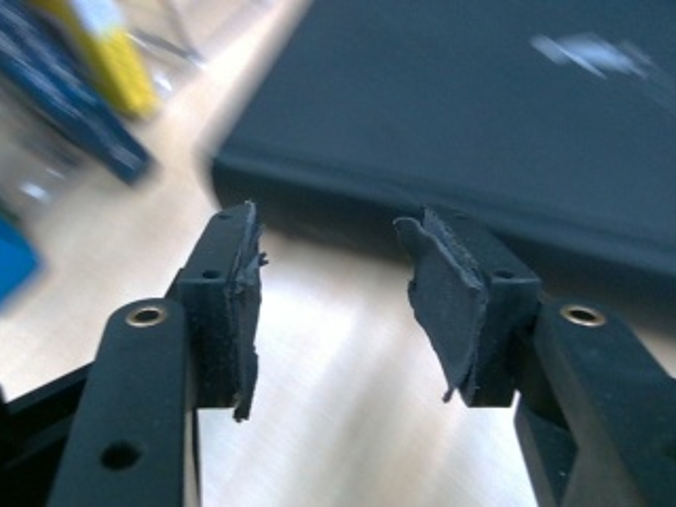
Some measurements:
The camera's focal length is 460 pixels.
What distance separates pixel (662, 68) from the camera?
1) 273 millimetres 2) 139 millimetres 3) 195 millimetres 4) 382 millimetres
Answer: 2
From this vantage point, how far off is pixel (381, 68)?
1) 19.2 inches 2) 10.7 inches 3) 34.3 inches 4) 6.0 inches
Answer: 4
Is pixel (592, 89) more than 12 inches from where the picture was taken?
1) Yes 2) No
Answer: 2
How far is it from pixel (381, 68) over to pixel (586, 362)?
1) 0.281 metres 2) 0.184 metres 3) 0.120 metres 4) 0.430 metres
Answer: 3
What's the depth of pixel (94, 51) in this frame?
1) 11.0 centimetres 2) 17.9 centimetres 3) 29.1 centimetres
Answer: 2
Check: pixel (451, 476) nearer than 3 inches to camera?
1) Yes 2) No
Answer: 2
